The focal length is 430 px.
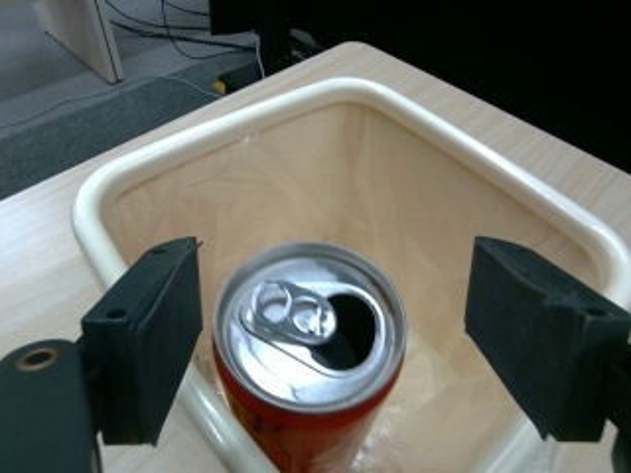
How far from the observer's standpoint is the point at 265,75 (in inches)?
59.27

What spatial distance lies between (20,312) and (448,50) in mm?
880

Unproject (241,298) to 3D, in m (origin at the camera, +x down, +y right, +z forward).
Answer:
(0.018, -0.021, 0.123)

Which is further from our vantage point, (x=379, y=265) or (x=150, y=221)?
(x=379, y=265)

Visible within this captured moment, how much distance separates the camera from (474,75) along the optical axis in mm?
852

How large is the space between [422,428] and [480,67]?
2.550 ft

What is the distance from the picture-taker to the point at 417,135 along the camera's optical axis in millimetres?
203

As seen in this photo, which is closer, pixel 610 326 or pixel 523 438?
pixel 610 326

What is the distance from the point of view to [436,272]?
238mm

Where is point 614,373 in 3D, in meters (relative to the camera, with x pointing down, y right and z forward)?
(0.021, 0.046, 0.067)

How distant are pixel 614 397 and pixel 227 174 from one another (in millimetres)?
164

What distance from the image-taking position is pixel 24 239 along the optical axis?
0.31 metres

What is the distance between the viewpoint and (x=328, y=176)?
241 mm

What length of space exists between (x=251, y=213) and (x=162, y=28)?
187.5 centimetres

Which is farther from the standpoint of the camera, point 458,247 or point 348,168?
point 348,168

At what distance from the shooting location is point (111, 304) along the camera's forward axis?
0.229 feet

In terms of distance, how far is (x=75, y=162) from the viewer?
124.4 cm
